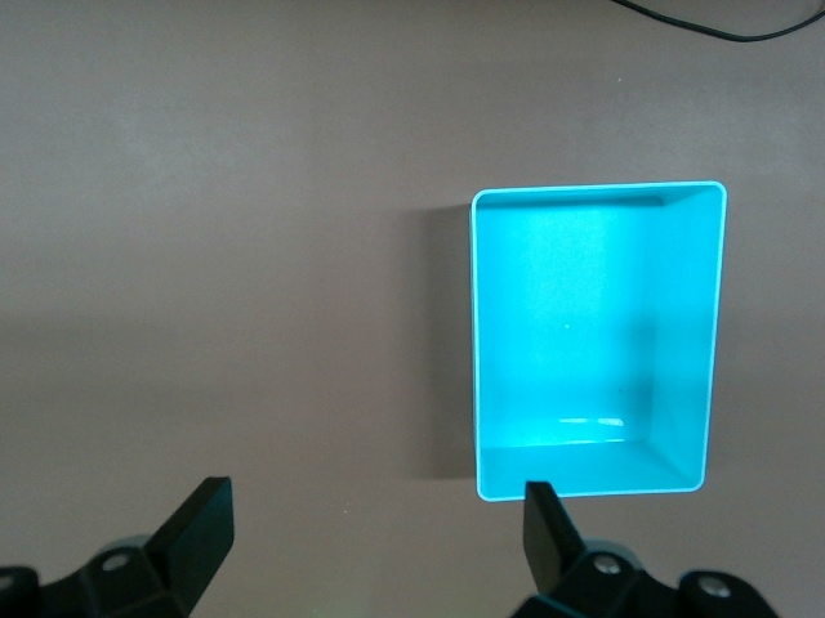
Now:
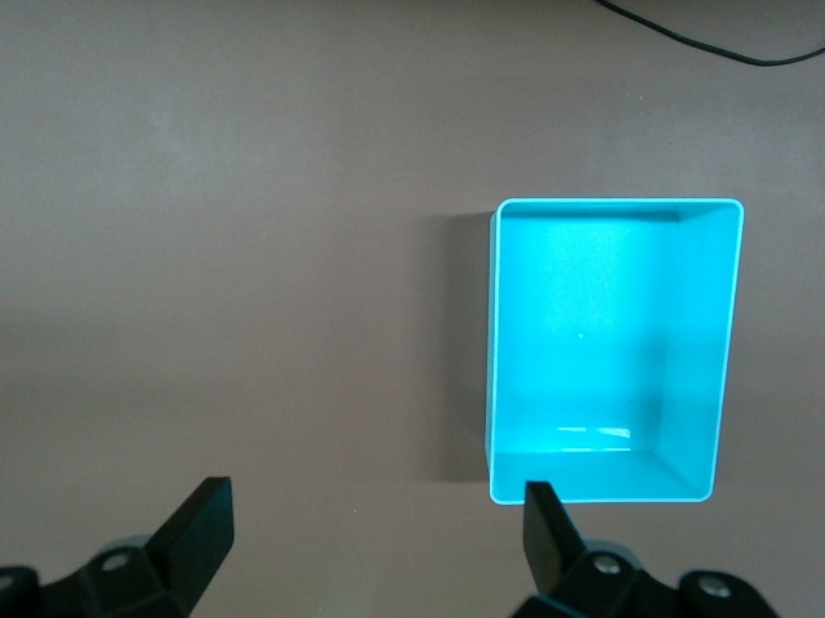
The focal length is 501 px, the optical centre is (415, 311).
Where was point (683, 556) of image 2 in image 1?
[678, 548]
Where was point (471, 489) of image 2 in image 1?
[460, 486]
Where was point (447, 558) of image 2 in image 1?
[441, 555]
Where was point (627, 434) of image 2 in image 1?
[619, 424]
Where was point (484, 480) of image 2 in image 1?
[472, 477]
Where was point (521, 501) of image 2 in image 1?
[514, 499]
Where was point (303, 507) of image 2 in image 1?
[292, 510]
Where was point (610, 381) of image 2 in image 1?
[598, 371]
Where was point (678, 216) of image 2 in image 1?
[662, 201]
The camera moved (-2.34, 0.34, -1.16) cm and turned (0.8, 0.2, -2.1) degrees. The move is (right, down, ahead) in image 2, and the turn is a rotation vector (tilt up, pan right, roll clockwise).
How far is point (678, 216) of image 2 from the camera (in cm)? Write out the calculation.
In image 1: (662, 201)
Lens distortion: small
Without the rotation = (662, 201) rotated by (-0.8, -0.2, 2.1) degrees = (663, 218)
Parallax in x = 663 − 678 = -15 px
Pixels from centre = 663 − 415 = 248 px
Depth = (focal length × move right − pixels from centre × move ahead) / parallax = (501 × (-2.34) − 248 × (-1.16)) / (-15) = (-1172.34 − (-287.68)) / (-15) = -884.66 / (-15) = 59.0 cm
